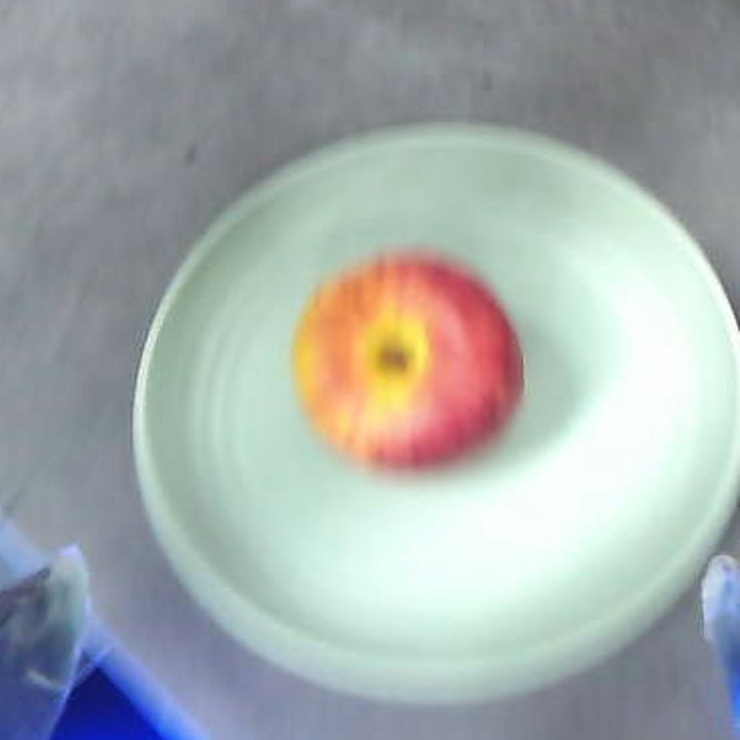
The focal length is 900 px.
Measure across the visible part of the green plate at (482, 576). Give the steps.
Real span ≈ 21.0 cm
Opposite edges: (442, 127), (442, 698)
Apparent span = 698 - 127 = 571 px
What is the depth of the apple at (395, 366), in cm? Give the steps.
Real span ≈ 6.9 cm
Opposite edges: (306, 412), (505, 312)
Apparent span = √((505 - 306)² + (412 - 312)²) = 223 px
Depth = focal length · real span / apparent span = 900 · 6.9 / 223 = 27.8 cm
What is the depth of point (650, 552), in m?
0.29
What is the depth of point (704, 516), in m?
0.28
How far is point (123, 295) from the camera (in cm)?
34.6
